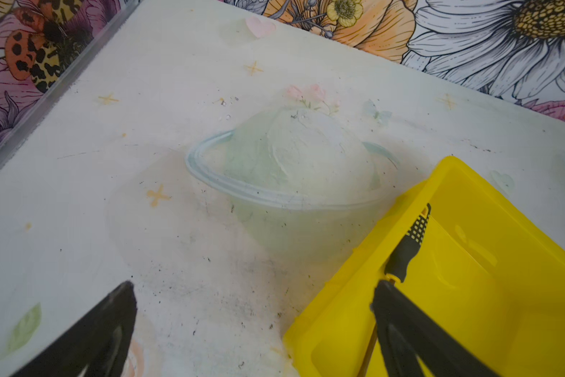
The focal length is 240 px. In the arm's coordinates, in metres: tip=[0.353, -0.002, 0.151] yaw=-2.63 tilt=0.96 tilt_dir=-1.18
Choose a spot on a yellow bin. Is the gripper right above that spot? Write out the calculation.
Yellow bin: at (493, 281)
Where the gripper would land: (233, 297)
Error right in the picture ≈ 0.274 m
Error up in the picture ≈ 0.011 m
Picture right, in the arm's axes = (cos(yaw), sin(yaw)) = (cos(-2.63), sin(-2.63)) = (-0.872, -0.490)
Picture up, in the arm's axes = (-sin(yaw), cos(yaw)) = (0.490, -0.872)
Move = error right × picture right + error up × picture up = 0.274 × (-0.872, -0.490) + 0.011 × (0.490, -0.872) = (-0.234, -0.144) m
Goal = tip + move = (0.353, -0.002) + (-0.234, -0.144) = (0.119, -0.146) m
Length of the move = √((-0.234)² + (-0.144)²) = 0.275 m
Lined up (within 0.02 m)? 0.275 ≥ 0.02, so no
